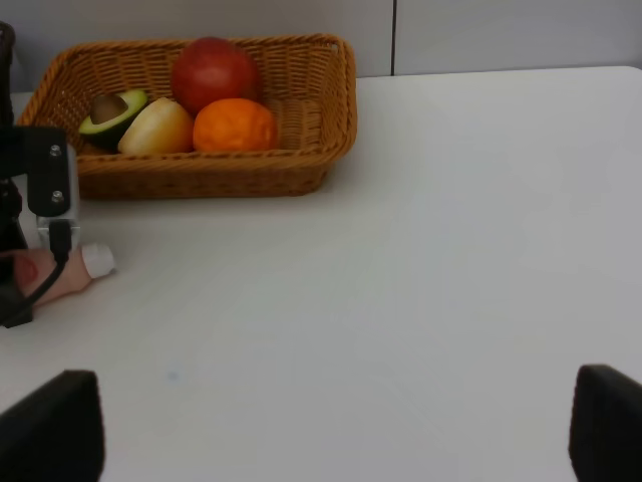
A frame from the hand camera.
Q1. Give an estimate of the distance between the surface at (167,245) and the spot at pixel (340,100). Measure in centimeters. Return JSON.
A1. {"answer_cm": 19.5}

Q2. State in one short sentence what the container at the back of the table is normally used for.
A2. It is normally used for holding or carrying things such as fruit.

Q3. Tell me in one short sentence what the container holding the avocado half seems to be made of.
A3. It seems to be made of woven wicker or a similar woven material.

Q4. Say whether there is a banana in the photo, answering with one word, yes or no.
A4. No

